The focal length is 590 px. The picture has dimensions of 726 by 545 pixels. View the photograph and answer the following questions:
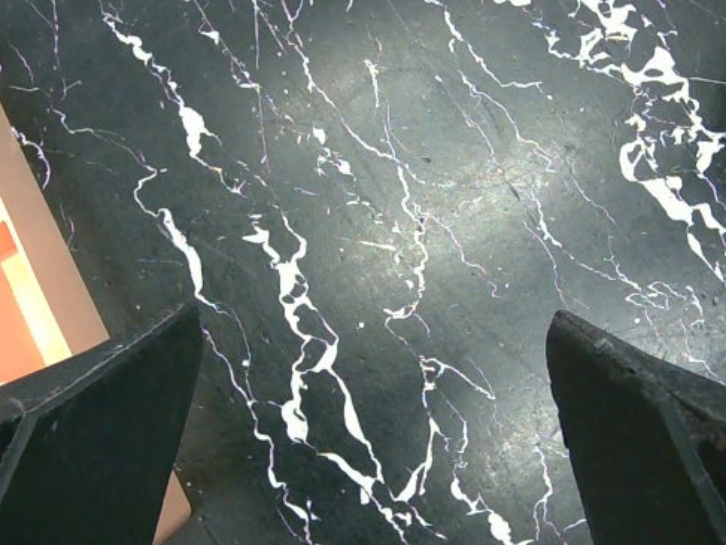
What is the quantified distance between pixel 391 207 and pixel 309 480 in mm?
141

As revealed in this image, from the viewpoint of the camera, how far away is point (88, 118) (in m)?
0.316

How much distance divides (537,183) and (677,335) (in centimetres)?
10.1

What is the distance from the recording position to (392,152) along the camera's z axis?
30.2 centimetres

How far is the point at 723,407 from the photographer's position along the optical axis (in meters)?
0.083

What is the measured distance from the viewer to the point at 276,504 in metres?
0.290

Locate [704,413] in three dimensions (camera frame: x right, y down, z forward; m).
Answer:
(0.048, 0.020, 0.081)

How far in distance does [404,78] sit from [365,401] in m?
0.168

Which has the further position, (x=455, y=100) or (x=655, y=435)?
(x=455, y=100)

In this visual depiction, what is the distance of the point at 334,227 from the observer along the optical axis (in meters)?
0.300

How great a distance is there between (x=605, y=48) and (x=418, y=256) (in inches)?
5.87

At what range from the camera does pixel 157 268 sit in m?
0.305

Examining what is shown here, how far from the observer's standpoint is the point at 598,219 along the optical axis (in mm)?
291

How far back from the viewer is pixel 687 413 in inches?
3.23

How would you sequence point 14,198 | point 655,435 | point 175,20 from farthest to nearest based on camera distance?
1. point 175,20
2. point 14,198
3. point 655,435

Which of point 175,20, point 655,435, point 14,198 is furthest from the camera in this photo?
point 175,20

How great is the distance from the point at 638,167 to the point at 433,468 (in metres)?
0.183

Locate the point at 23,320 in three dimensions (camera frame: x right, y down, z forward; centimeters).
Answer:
(-16.7, 2.4, 29.0)

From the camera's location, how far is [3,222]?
0.271 meters

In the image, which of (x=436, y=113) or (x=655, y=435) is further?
(x=436, y=113)

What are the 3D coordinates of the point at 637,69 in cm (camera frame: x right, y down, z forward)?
(14.4, -10.7, 29.7)

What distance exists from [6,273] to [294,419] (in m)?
0.162
